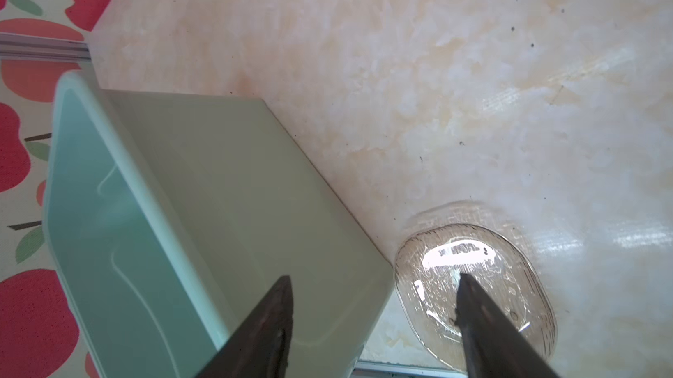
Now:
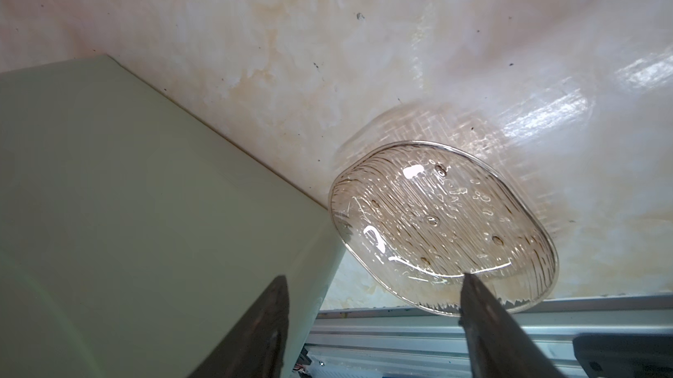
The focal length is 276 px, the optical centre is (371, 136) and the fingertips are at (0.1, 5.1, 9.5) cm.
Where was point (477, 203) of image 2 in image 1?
[505, 282]
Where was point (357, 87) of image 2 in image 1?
[444, 180]
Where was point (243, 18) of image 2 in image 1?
[384, 117]
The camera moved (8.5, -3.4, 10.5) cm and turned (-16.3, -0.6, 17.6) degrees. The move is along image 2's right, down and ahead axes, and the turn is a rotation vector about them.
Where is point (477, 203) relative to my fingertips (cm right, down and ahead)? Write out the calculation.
In image 1: (505, 282)
Lens distortion: small, but non-square pixels can throw off triangulation
Depth ≈ 18.3 cm
Right of the camera ≈ 7.1 cm
Down from the camera ≈ 4.2 cm
From the fingertips = (right, down, depth) - fingertips = (7.1, 4.2, 18.3) - (0.1, 5.1, 9.5) = (7.0, -0.9, 8.8) cm
Between the fingers? no
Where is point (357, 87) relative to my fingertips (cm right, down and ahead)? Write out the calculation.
In image 1: (444, 180)
Lens distortion: small
Corrected for the turn = (444, 180) rotated by (16.3, 0.6, -17.6) degrees = (445, 77)
Parallax in x = 445 - 357 = 88 px
Pixels from centre = 445 - 371 = 74 px
Depth = (focal length × move right - pixels from centre × move ahead) / parallax = (276 × 8.5 - 74 × 10.5) / 88 = (2346 - 777) / 88 = 1569 / 88 = 17.8 cm
Right of the camera ≈ -0.9 cm
Down from the camera ≈ -2.9 cm
From the fingertips = (right, down, depth) - fingertips = (-0.9, -2.9, 17.8) - (0.1, 5.1, 9.5) = (-1.0, -8.0, 8.3) cm
Between the fingers? no
